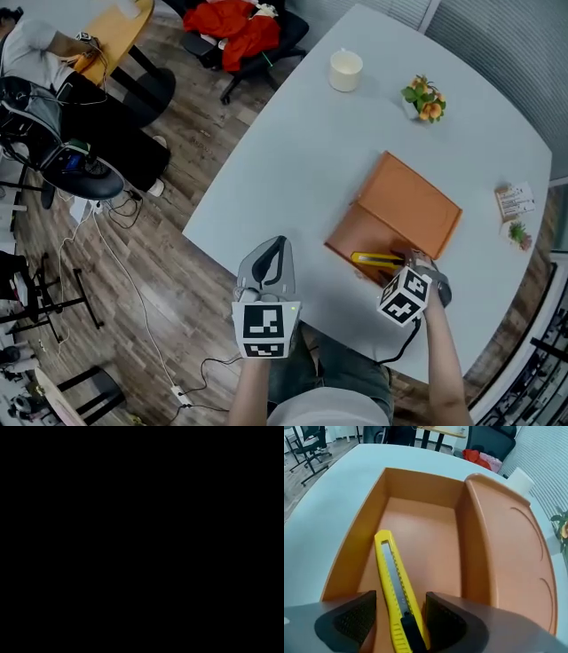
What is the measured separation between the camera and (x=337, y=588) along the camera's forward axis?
0.213ft

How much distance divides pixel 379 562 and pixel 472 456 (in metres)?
1.170

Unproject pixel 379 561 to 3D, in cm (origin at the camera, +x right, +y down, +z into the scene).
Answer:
(-5.0, 2.4, 10.6)

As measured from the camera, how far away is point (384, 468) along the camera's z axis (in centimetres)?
12.1

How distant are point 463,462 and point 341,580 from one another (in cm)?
48.7

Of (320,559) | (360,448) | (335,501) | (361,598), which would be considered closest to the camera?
(361,598)

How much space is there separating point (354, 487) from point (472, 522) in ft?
0.697

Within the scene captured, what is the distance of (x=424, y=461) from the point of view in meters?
0.274

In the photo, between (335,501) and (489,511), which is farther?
(335,501)

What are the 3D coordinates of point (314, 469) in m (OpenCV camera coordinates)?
(-2.005, -1.387, 1.087)

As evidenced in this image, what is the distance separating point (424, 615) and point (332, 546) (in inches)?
5.85

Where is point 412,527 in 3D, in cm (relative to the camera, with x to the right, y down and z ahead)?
(-1.8, -1.7, 15.1)

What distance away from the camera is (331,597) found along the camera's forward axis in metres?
0.059

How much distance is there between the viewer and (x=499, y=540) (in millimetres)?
98

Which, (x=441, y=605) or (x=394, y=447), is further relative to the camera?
(x=394, y=447)

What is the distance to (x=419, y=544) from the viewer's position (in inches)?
5.54

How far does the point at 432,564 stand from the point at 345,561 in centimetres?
9.8

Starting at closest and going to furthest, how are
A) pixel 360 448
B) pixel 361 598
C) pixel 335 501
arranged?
pixel 361 598 → pixel 335 501 → pixel 360 448

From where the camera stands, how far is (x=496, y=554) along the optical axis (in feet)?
0.291

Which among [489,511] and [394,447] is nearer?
[489,511]

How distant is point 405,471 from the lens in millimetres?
133

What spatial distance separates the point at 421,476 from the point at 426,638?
19.1 cm

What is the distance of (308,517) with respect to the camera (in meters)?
0.110
